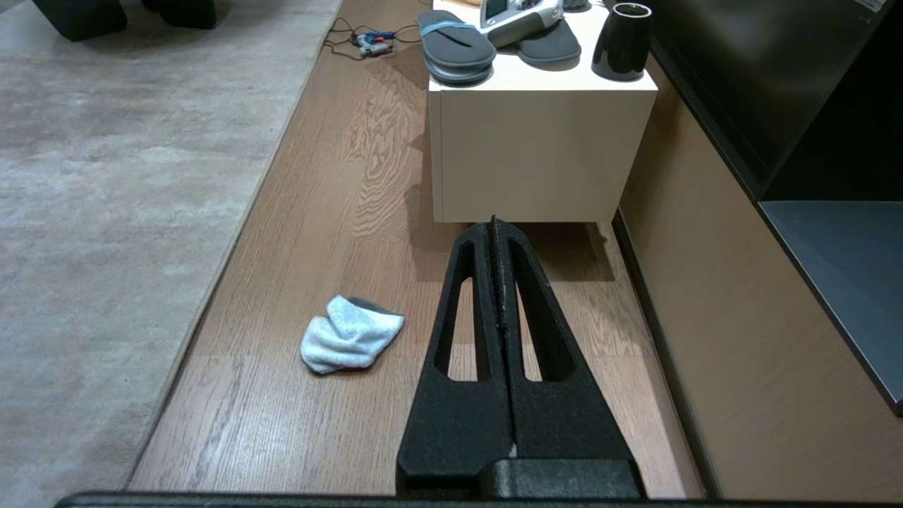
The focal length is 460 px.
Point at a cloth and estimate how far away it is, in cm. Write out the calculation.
Pixel: (350, 343)
Opposite edges: (325, 316), (375, 358)
Apparent span = √((375 - 325)² + (358 - 316)²) = 65 px
True span ≈ 12.6 cm
Depth = focal length · true span / apparent span = 460 · 12.6 / 65 = 89.2 cm
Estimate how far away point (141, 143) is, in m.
1.32
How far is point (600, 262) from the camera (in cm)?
103.2
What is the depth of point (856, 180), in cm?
56.5
